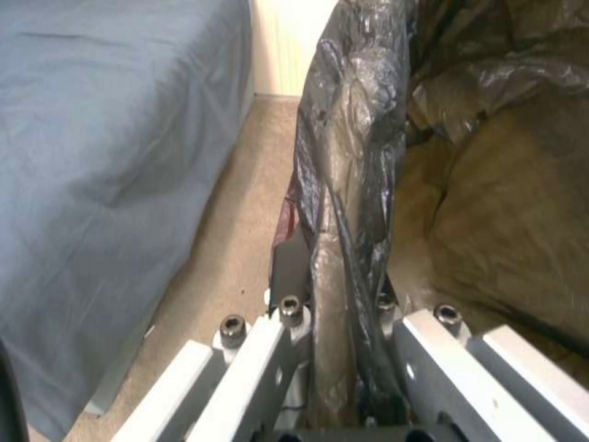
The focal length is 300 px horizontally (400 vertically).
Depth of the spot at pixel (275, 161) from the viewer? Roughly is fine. 83 cm.
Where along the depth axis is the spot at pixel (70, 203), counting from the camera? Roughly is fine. 33 cm.
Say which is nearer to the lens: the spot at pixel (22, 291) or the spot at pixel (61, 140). The spot at pixel (22, 291).
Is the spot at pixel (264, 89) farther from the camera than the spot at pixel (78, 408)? Yep.
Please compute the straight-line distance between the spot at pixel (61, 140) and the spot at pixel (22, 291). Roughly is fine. 16 cm.
